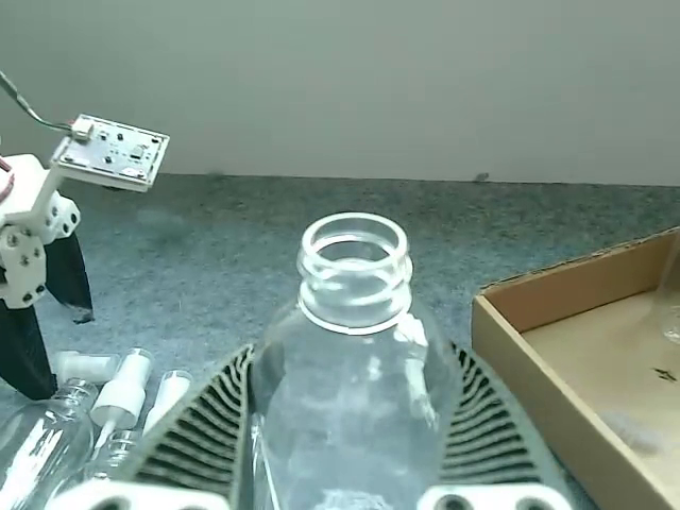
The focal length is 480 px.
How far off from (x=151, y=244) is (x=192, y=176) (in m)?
0.131

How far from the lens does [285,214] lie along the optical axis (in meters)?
0.433

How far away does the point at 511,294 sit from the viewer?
268 millimetres

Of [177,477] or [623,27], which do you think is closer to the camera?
[177,477]

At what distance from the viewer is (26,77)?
502mm

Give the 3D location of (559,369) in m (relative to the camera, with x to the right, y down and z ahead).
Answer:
(0.113, 0.062, 0.263)

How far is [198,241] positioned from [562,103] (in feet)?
1.072

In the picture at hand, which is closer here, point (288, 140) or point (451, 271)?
point (451, 271)

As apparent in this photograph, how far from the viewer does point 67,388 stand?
0.256 m

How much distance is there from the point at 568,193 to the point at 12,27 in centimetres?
55.9

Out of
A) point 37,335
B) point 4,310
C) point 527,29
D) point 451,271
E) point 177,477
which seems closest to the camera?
point 177,477

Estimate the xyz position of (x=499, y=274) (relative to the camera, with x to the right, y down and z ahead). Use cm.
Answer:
(10.3, 1.4, 33.7)

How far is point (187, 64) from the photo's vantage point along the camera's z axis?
45.7cm

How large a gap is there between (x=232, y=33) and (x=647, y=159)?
1.245 ft

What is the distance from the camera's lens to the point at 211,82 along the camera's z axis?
46.1 centimetres

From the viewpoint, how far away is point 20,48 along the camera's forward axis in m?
0.484

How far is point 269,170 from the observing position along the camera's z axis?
1.638 ft

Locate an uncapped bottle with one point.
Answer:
[357, 299]
